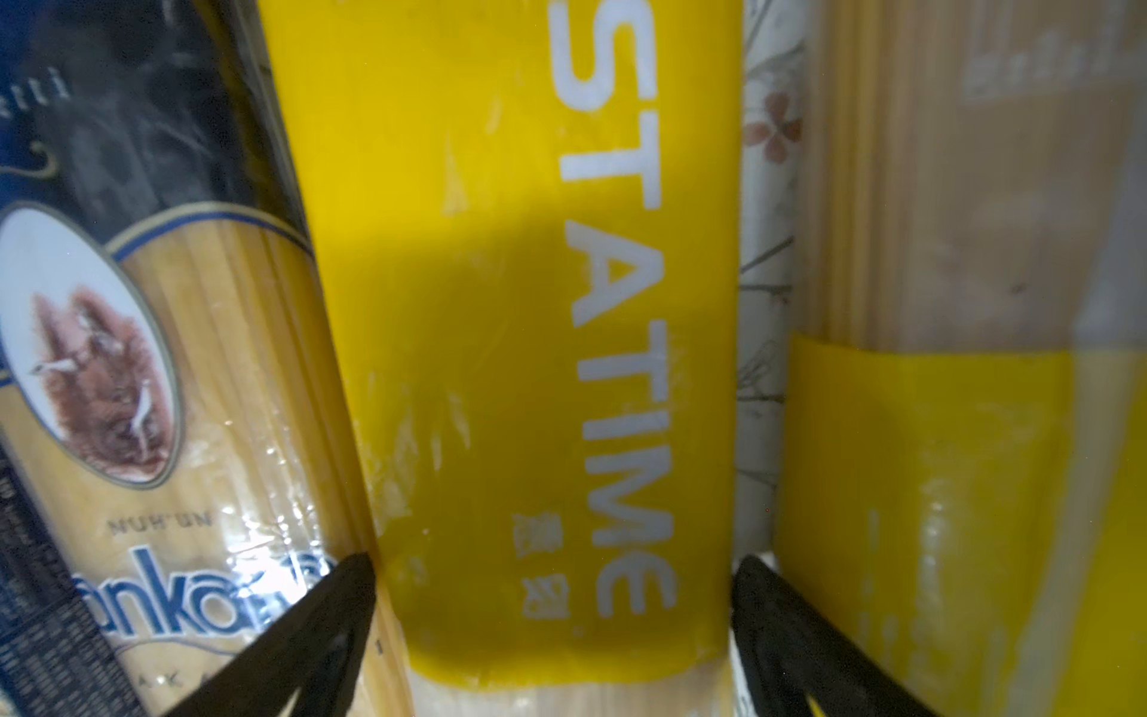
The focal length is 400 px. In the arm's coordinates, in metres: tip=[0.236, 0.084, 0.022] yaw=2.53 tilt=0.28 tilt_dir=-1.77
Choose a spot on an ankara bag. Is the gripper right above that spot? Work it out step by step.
Ankara bag: pixel (186, 372)
Where the gripper would land: (548, 579)
Offset right in the image ≈ -0.073 m
Offset up in the image ≈ 0.048 m
Image right, in the arm's axes = (cos(yaw), sin(yaw)) = (cos(2.53), sin(2.53)) = (-0.819, 0.574)
Image up, in the arm's axes = (-sin(yaw), cos(yaw)) = (-0.574, -0.819)
Move = offset right · image right + offset up · image up = -0.073 · (-0.819, 0.574) + 0.048 · (-0.574, -0.819) = (0.032, -0.081) m
New position = tip + move = (0.236, 0.084) + (0.032, -0.081) = (0.268, 0.003) m
Distance to move = √(0.032² + (-0.081)²) = 0.087 m
Lined up (within 0.02 m)? 0.087 ≥ 0.02, so no
